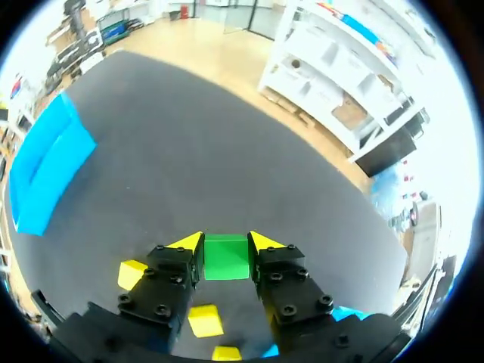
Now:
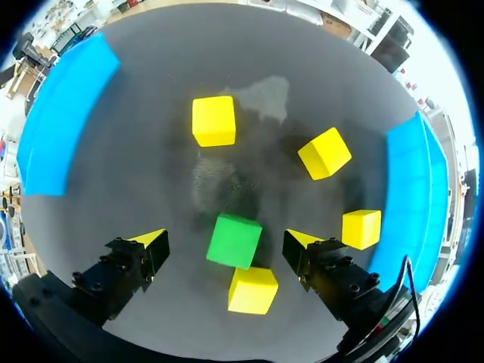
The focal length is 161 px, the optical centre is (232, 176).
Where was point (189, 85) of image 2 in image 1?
[132, 229]
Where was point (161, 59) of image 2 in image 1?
[123, 175]
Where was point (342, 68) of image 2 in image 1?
[293, 235]
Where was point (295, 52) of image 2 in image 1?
[243, 215]
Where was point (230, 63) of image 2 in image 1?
[169, 219]
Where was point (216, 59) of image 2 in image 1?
[161, 207]
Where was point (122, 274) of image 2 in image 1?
on the gripper
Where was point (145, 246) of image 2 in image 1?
on the gripper
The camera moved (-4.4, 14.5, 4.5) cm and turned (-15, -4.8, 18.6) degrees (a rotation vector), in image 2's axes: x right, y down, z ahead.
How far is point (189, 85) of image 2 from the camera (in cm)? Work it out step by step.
Same point in image 1: (132, 229)
Lens distortion: too large to triangulate
Estimated depth ≈ 13.9 cm
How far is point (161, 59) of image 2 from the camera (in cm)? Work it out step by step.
Same point in image 1: (123, 175)
Lens distortion: too large to triangulate
Estimated depth ≈ 14.7 cm
